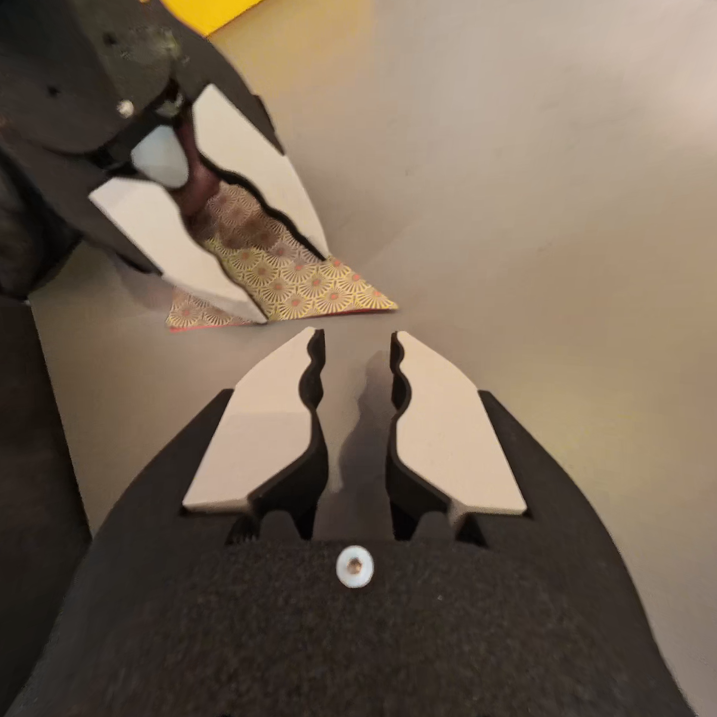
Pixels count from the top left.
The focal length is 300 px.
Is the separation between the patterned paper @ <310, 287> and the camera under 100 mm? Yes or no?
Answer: no
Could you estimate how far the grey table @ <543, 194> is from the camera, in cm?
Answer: 17.4 cm
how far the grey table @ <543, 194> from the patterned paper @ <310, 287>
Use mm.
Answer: 147 mm
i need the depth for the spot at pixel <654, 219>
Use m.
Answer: 0.157 m
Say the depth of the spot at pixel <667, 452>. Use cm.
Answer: 12.6 cm
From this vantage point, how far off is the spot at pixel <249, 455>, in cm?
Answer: 7.2 cm
